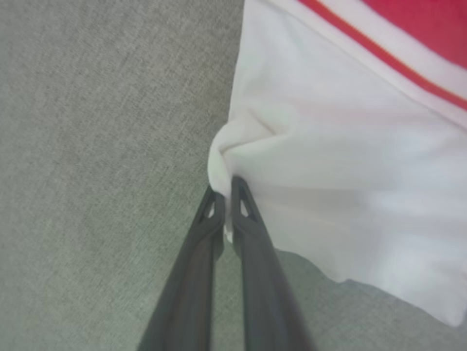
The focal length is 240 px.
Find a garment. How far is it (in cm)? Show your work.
Pixel: (387, 149)
Opposite edges: (319, 268), (440, 55)
Size in pixels = √((440 − 319)² + (268 − 55)²) = 245 px
True size ≈ 9.6 cm
Depth = focal length × true size / size in pixels = 240 × 9.6 / 245 = 9.4 cm
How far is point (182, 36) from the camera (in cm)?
10.3
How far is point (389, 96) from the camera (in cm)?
9.0
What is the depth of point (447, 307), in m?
0.095
